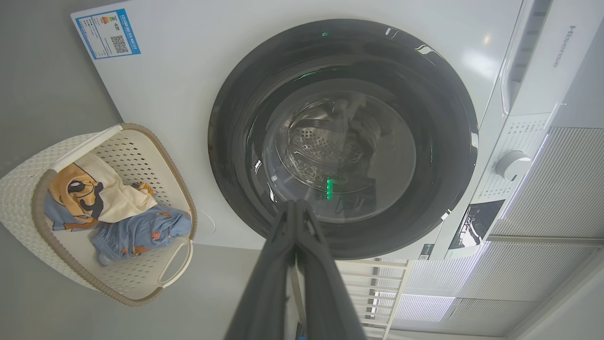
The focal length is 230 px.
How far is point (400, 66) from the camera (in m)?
0.322
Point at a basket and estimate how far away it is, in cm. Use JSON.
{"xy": [126, 145], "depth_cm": 40.6}
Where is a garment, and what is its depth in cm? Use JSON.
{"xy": [145, 232], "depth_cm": 43.1}
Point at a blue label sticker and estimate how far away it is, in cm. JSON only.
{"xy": [105, 27], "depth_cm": 35.6}
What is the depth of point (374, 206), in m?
0.487
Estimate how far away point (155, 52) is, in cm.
36.8
